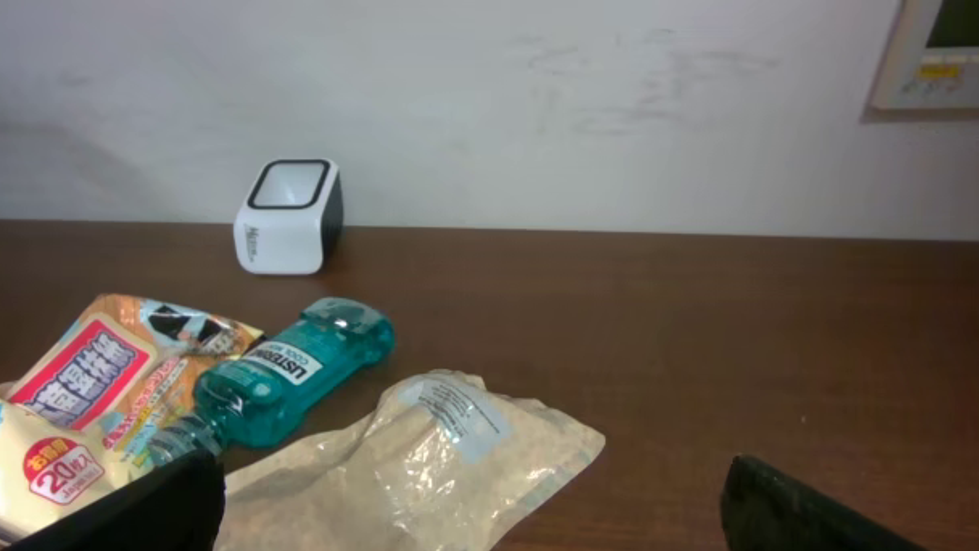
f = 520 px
- Determine the left-right offset of the bottle located at (255, 393) from the fingertips. (in centimeters)
- left 13.4 centimeters
- What is the depth gap between the gripper fingertips and the bottle located at (255, 393), along the approach direction only, in centimeters?
- 19.3 centimeters
